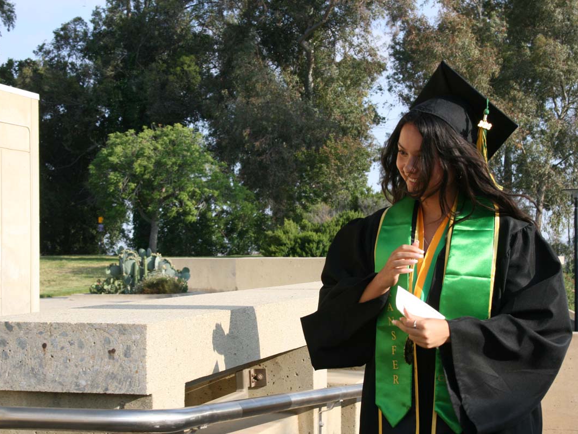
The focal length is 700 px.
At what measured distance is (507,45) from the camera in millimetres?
32023

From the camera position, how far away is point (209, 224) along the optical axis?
3065 centimetres

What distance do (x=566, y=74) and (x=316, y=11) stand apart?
460 inches

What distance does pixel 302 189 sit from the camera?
30894mm

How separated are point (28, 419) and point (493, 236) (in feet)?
4.58

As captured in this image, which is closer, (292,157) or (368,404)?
(368,404)

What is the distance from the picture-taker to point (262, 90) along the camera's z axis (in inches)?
1247

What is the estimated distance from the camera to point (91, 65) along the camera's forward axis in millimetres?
37446

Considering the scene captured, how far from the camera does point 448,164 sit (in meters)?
2.04

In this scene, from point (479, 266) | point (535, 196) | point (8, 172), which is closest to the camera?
point (479, 266)

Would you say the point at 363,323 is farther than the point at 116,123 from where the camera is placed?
No

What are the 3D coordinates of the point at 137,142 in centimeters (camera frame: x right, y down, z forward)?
(-650, -319, 2987)

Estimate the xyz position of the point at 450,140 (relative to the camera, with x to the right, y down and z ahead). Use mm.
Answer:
(472, -223, 2051)

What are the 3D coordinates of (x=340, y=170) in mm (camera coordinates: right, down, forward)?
(2213, -1994, 30208)

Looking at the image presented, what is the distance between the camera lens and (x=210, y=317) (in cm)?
241

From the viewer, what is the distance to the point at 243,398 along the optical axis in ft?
10.7

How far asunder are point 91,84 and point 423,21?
17.8 meters

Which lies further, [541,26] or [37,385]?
[541,26]

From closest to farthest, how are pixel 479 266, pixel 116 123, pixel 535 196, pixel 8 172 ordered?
pixel 479 266 < pixel 8 172 < pixel 535 196 < pixel 116 123

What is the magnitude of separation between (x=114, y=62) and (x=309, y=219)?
15733 mm

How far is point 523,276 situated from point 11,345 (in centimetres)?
152

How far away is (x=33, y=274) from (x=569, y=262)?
25.8 meters

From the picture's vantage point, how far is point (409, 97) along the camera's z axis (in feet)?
107
